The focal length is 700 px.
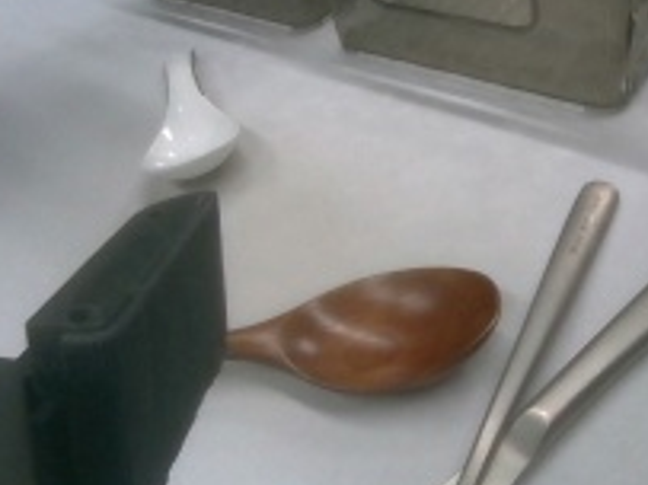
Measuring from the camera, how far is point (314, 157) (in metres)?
0.29

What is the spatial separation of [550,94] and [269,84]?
0.14m

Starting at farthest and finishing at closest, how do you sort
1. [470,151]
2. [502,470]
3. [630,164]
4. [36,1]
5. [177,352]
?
1. [36,1]
2. [470,151]
3. [630,164]
4. [502,470]
5. [177,352]

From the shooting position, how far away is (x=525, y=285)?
21.7 cm

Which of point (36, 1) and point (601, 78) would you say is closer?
point (601, 78)

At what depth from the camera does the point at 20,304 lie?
26.9cm

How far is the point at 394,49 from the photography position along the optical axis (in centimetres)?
32.0

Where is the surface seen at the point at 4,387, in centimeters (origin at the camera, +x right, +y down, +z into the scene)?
(-2.9, 1.3, 6.8)

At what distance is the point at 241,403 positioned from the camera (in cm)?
21.4

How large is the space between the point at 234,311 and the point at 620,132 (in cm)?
15.8

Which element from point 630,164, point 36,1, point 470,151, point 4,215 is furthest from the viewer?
point 36,1

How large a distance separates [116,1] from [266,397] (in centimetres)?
34.1

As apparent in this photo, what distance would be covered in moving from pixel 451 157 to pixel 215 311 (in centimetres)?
18.9

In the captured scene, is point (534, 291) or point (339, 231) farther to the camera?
point (339, 231)

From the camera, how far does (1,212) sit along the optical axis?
0.32m

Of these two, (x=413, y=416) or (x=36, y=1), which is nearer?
(x=413, y=416)

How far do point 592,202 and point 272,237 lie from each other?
0.378ft

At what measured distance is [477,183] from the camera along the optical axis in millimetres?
255

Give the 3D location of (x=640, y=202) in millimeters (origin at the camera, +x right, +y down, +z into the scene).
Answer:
(108, -14, 228)

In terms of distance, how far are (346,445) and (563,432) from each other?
58 mm

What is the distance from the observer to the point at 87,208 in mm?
303

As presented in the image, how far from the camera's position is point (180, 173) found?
0.29m

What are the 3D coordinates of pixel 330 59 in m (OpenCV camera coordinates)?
(0.004, -0.092, 0.344)
